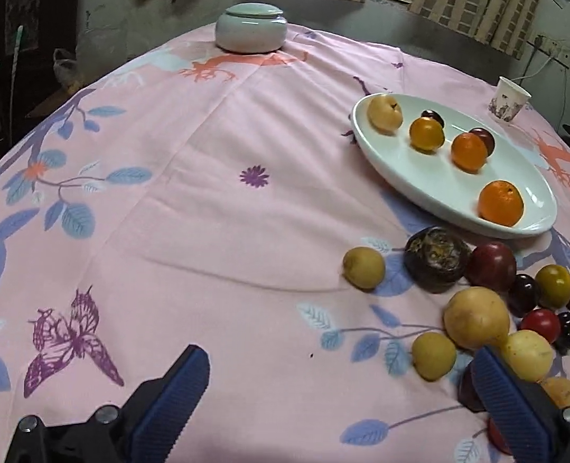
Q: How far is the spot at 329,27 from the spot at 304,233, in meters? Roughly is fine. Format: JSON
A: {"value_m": 1.16}
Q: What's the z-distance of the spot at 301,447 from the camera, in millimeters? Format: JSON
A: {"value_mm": 126}
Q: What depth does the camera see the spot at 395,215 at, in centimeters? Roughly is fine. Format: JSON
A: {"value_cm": 26}
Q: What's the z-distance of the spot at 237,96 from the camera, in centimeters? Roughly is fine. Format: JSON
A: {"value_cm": 38}
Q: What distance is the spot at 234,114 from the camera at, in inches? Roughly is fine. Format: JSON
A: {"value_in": 14}
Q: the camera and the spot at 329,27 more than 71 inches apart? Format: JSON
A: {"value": false}
